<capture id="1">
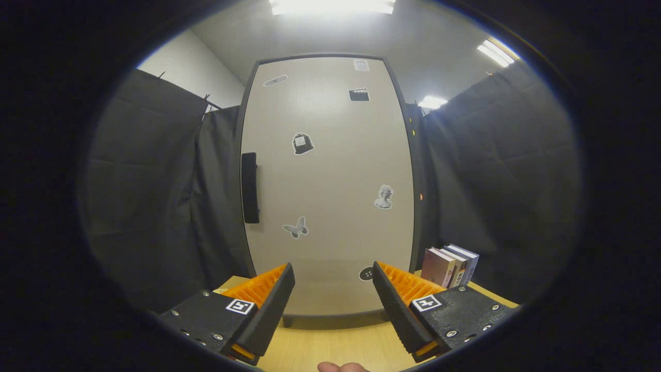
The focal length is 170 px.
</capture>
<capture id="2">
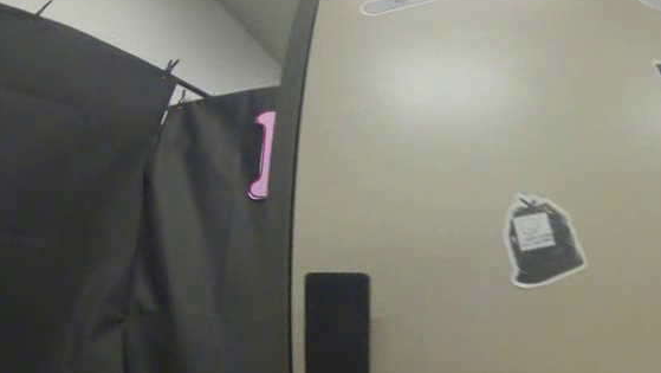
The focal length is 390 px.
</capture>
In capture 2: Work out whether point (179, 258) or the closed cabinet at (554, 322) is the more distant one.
Point (179, 258)

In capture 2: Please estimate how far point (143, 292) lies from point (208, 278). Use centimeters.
24.3 centimeters

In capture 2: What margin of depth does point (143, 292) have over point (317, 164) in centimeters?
85.9 centimeters

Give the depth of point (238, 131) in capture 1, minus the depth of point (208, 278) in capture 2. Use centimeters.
-75.8 centimeters

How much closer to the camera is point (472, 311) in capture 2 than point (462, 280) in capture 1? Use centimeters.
18.6 centimeters

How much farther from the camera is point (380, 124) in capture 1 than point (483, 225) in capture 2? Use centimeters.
13.0 centimeters

